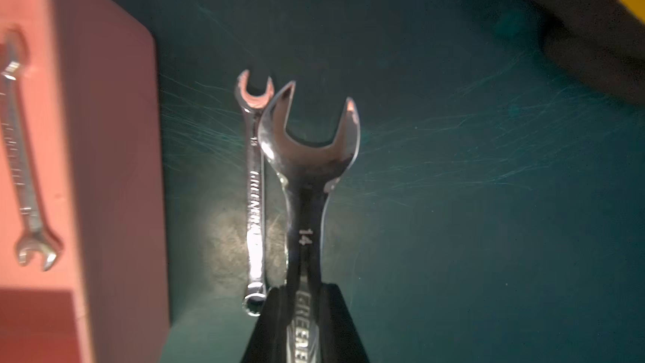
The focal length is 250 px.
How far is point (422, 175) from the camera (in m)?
0.185
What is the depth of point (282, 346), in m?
0.065
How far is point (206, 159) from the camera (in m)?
0.176
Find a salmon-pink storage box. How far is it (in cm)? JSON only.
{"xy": [60, 332], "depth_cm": 18.8}
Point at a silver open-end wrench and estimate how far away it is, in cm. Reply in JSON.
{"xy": [252, 104], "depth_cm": 16.7}
